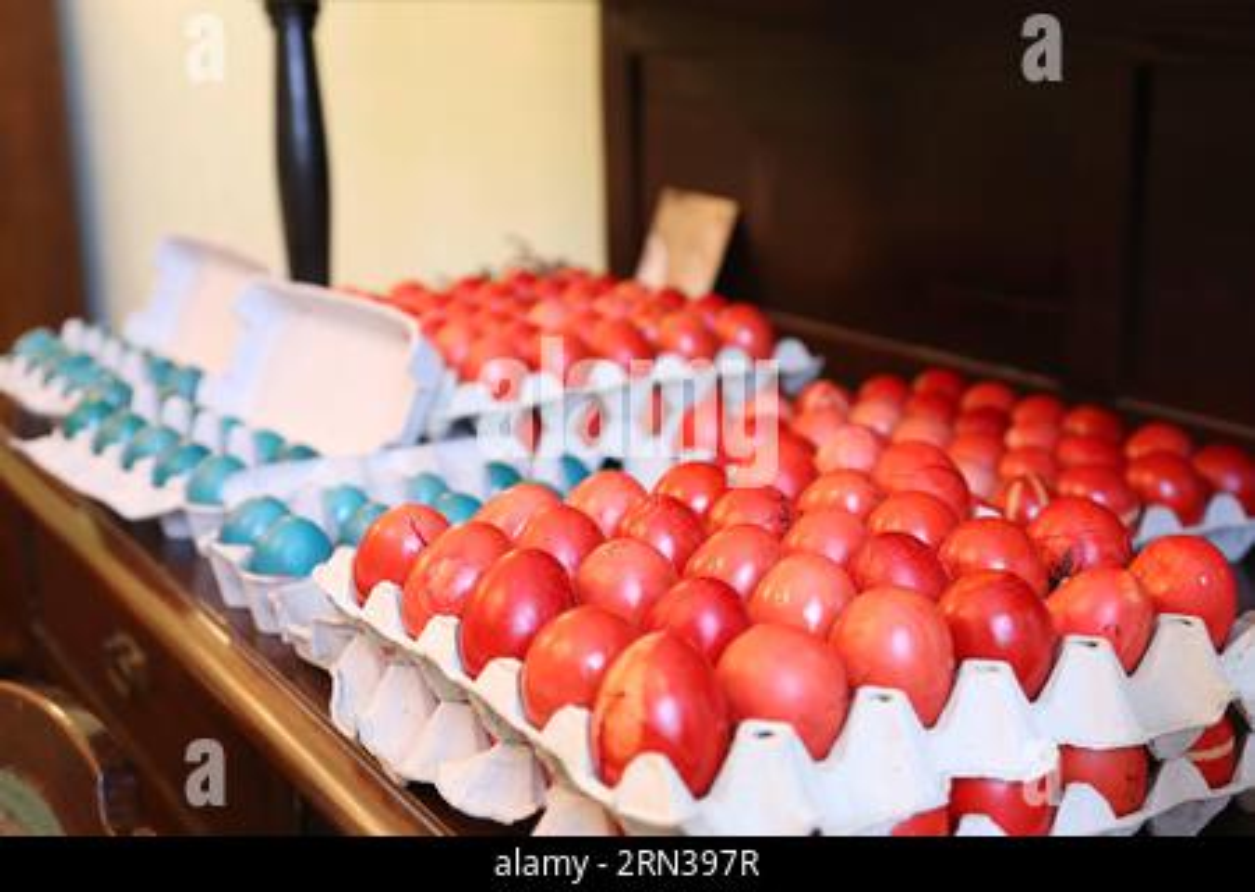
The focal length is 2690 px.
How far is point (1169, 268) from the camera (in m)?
1.758
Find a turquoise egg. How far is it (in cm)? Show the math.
Location: (291, 550)
Edges: (249, 564), (324, 536)
Span in the image = sqrt((324 - 249)^2 + (564 - 536)^2) = 80 px
Actual span: about 4.6 cm
Distance = focal length * actual span / span in the image = 2690 * 4.6 / 80 = 154.7 cm
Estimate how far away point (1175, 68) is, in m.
1.713
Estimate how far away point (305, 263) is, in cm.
201.5
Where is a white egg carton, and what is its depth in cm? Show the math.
Location: (277, 391)
Edges: (73, 486), (416, 335)
Span in the image = sqrt((416 - 73)^2 + (486 - 335)^2) = 375 px
Actual span: about 26.3 cm
Distance = focal length * actual span / span in the image = 2690 * 26.3 / 375 = 188.7 cm
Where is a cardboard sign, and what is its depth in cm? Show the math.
Location: (687, 241)
Edges: (662, 285), (712, 196)
Span in the image = sqrt((712 - 662)^2 + (285 - 196)^2) = 102 px
Actual span: about 8.5 cm
Distance = focal length * actual span / span in the image = 2690 * 8.5 / 102 = 224.2 cm
